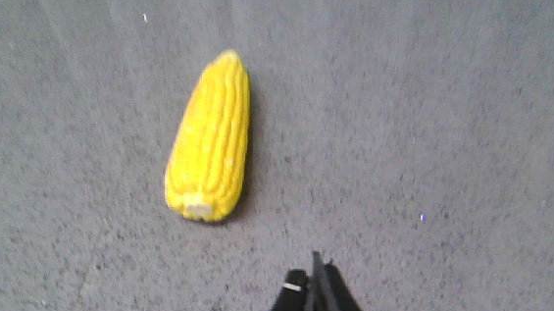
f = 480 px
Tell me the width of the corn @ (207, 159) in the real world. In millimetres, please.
To grasp the corn @ (207, 159), the gripper must open about 49 mm.
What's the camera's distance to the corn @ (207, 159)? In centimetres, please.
The corn @ (207, 159) sits 31.6 cm from the camera.
